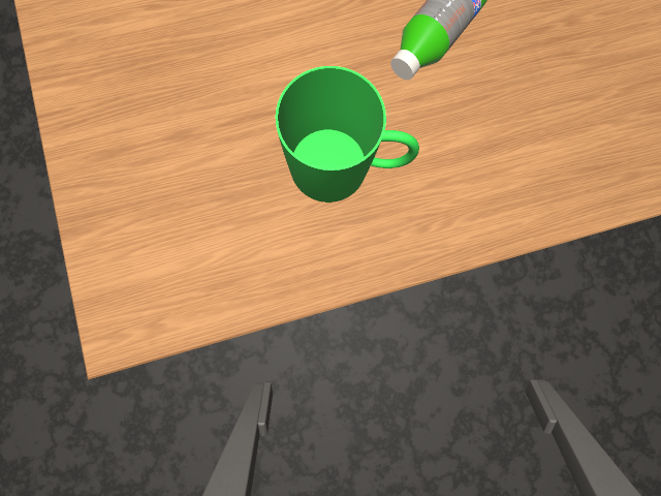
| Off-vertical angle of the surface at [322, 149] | 90° |
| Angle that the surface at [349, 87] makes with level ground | 89° |
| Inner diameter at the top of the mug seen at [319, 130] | 9.0 cm |
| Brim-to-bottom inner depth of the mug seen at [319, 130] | 11.6 cm |
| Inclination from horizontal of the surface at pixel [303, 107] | 88° |
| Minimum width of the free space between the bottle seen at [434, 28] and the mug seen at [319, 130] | 8.5 cm |
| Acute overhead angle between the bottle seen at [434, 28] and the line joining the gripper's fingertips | 52° |
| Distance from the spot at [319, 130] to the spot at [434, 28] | 16.1 cm |
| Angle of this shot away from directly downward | 9° |
